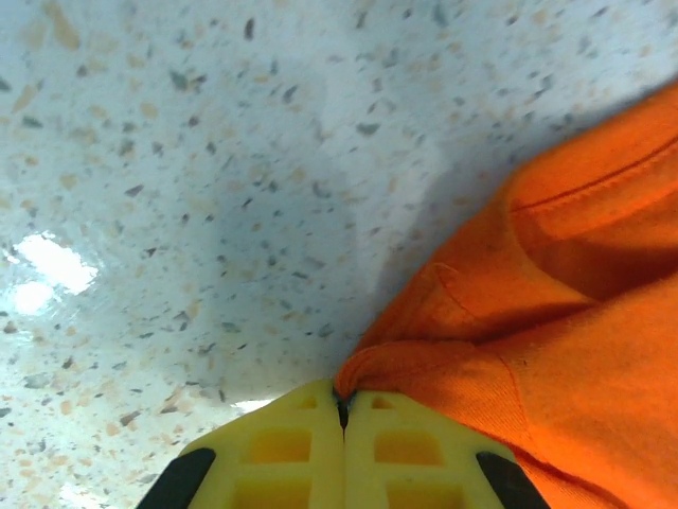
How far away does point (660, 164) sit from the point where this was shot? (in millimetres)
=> 97 mm
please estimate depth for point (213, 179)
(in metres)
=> 0.081 m
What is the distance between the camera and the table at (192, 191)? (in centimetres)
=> 8.0 cm
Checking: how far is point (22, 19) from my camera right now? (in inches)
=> 2.6 in
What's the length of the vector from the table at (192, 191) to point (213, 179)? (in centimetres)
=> 0.5 cm
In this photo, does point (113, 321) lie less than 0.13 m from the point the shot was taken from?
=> yes
